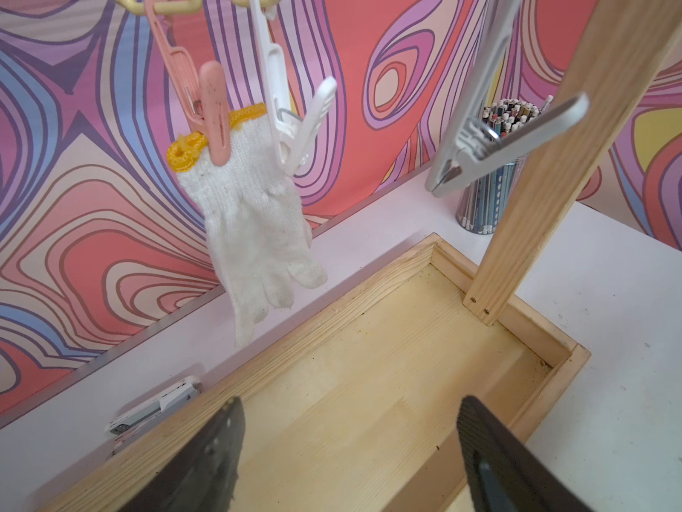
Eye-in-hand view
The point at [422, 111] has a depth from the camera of 57.7 cm.
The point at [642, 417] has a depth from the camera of 31.1 cm.
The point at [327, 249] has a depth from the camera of 51.3 cm.
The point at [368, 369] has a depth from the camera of 37.0 cm.
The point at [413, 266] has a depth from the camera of 43.6 cm.
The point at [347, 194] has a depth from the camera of 57.7 cm.
